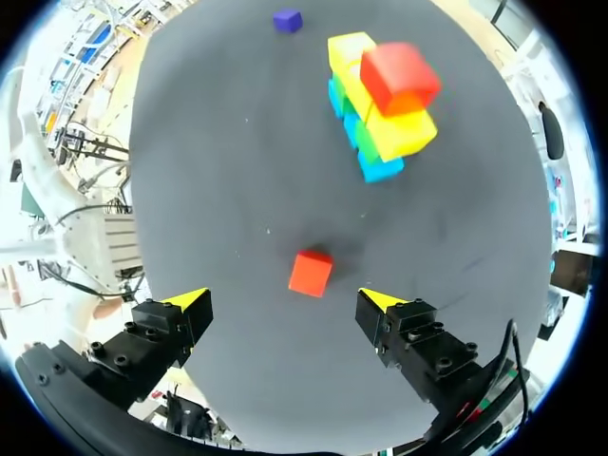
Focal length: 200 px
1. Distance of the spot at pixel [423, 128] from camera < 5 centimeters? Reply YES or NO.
NO
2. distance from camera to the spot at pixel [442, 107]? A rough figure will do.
It's 15 centimeters away.
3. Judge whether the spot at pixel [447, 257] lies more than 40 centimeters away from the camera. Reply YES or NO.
NO
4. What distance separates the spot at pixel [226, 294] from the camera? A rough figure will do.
21 centimeters or so.
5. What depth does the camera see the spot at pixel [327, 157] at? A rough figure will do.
Maybe 18 centimeters.
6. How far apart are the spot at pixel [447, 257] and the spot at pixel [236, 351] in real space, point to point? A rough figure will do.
Estimated: 27 centimeters.
